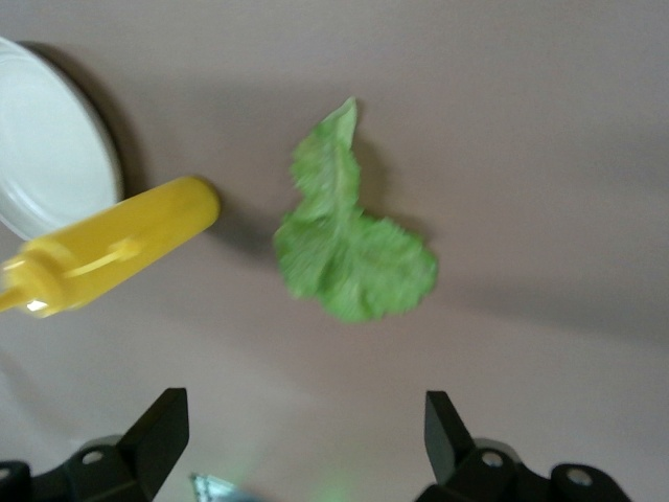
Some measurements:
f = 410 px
From the camera's viewpoint, on which side of the bottle at (x=115, y=245) is the leaf at (x=349, y=252) not located: left or right?
(a) left
(b) right
Answer: a
Which way, right or left in the camera's view, would the bottle at (x=115, y=245) move if kicked on the side turned away from the leaf at (x=349, y=252)?
(a) right
(b) left
Answer: a
